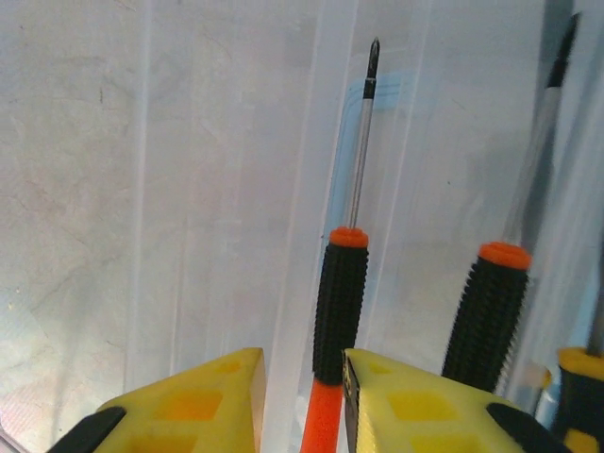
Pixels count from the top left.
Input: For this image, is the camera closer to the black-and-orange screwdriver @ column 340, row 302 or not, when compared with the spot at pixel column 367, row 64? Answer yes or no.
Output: Yes.
